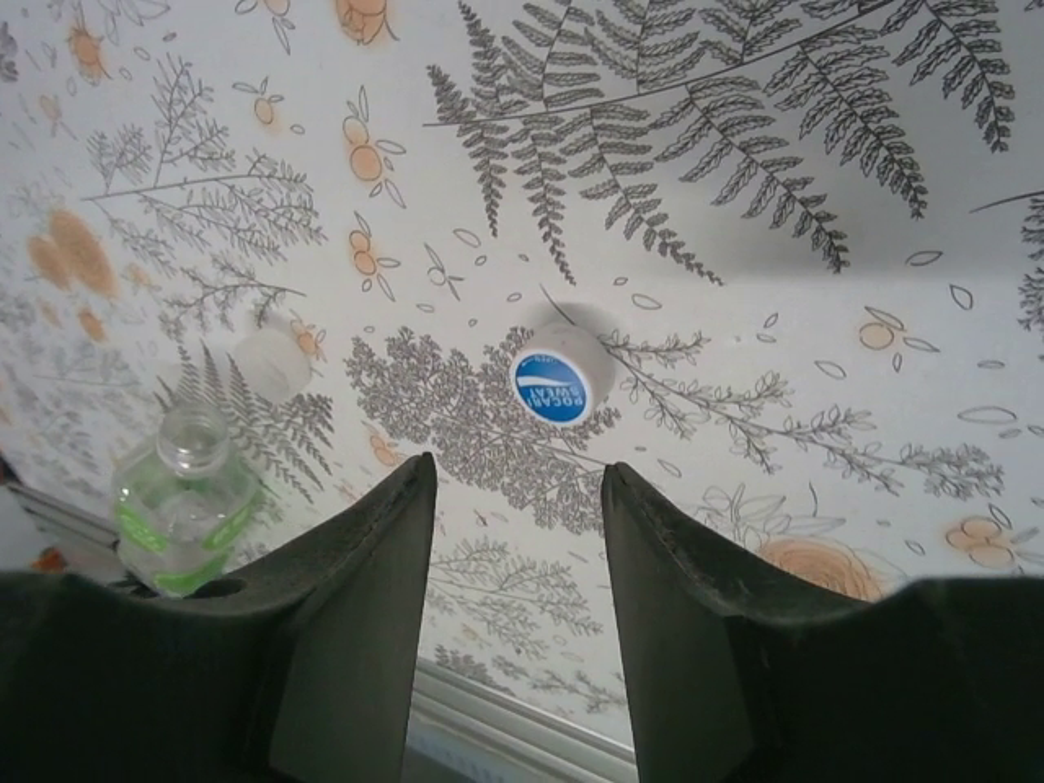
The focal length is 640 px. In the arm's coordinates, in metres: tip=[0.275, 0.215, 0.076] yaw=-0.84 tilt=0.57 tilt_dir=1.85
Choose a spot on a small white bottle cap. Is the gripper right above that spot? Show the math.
Small white bottle cap: at (563, 371)
Spot straight below the gripper: (625, 346)
Error right in the picture ≈ -0.013 m
Error up in the picture ≈ -0.004 m
Picture right, in the arm's axes = (cos(yaw), sin(yaw)) = (cos(-0.84), sin(-0.84)) = (0.667, -0.745)
Picture up, in the arm's axes = (-sin(yaw), cos(yaw)) = (0.745, 0.667)
Move = error right × picture right + error up × picture up = -0.013 × (0.667, -0.745) + (-0.004) × (0.745, 0.667) = (-0.012, 0.007) m
Target = tip + move = (0.275, 0.215) + (-0.012, 0.007) = (0.263, 0.222) m
Distance to move = √((-0.012)² + 0.007²) = 0.014 m
Lined up (within 0.02 m)? 0.014 < 0.02, so yes
